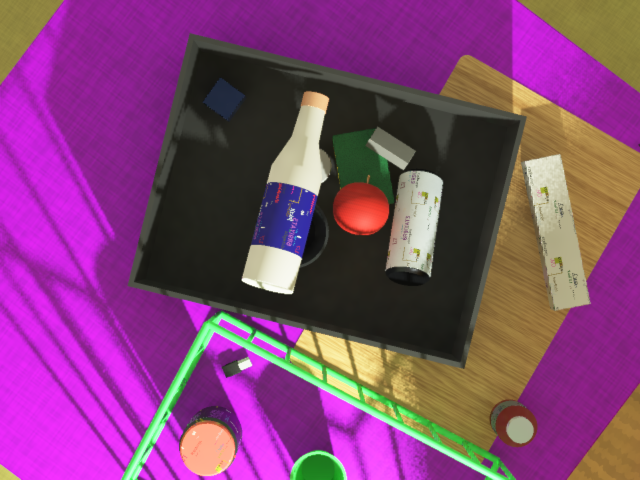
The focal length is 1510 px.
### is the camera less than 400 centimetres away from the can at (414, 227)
Yes.

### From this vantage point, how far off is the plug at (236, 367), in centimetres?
185 centimetres.

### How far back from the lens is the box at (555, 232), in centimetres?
182 centimetres.

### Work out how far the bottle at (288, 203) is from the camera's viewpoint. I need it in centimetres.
170 centimetres.

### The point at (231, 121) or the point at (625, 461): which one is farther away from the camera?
The point at (625, 461).

